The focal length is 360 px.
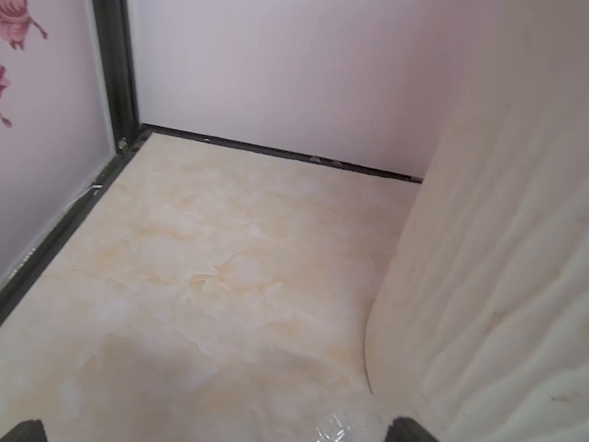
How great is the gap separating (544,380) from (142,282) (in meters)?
0.256

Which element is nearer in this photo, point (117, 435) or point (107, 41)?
point (117, 435)

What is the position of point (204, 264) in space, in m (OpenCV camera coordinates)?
(-0.083, 0.037, 0.317)

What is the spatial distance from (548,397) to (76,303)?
0.283 meters

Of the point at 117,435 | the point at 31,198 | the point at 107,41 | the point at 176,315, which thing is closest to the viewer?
the point at 117,435

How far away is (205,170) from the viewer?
42.1cm

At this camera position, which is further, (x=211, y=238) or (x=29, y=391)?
(x=211, y=238)

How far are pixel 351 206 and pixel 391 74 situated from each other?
0.143m

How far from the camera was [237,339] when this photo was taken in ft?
0.883

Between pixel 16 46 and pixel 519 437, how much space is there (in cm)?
41.5

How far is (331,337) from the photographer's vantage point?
0.955 ft

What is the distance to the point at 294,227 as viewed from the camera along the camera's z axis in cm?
37.9

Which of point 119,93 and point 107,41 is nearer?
point 107,41

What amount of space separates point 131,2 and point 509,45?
1.320ft

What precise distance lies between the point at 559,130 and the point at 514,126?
17 millimetres

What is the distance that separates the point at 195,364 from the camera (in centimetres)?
24.6

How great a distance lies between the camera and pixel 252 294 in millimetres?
304

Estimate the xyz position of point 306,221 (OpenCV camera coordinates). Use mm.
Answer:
(9, 1, 390)

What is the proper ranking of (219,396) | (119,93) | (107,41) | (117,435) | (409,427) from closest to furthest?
(409,427) → (117,435) → (219,396) → (107,41) → (119,93)

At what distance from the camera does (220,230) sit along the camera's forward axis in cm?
35.3

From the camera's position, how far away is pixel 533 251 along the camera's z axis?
143mm

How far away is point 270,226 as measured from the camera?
1.219ft

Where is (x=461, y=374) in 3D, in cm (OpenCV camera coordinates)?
(7.2, 6.5, 18.1)
